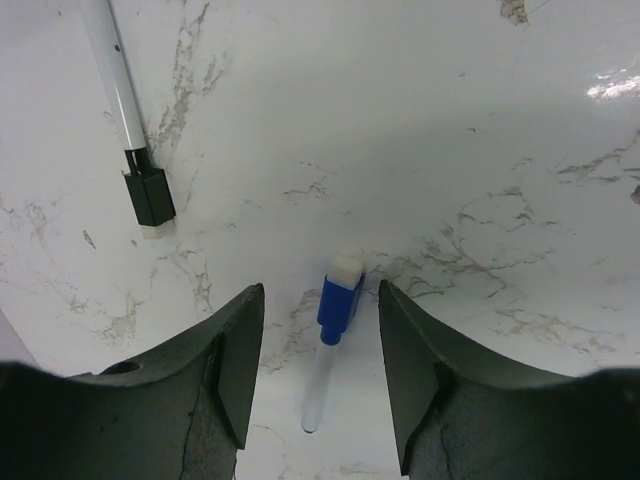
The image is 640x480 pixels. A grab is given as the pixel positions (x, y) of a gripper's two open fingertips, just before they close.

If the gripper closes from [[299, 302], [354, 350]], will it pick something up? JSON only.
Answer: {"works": true}

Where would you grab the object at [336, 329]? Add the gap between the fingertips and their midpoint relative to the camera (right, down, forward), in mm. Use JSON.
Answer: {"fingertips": [[302, 284], [382, 318]], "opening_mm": 36, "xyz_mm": [6, 24, 159]}

